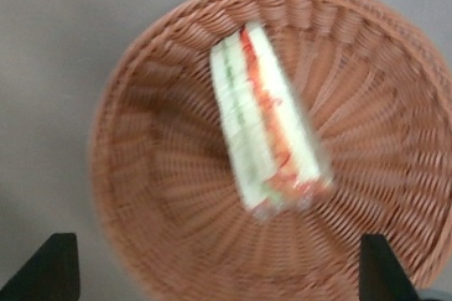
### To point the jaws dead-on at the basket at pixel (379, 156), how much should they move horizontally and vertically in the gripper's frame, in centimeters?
Right by 11.4 cm, then down by 4.4 cm.

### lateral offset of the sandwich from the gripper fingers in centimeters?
Right by 1.8 cm.

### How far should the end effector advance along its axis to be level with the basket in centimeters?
Roughly 23.2 cm.

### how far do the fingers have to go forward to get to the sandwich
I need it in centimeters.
Roughly 15.2 cm.

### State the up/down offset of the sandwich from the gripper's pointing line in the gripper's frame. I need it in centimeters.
Up by 0.6 cm.

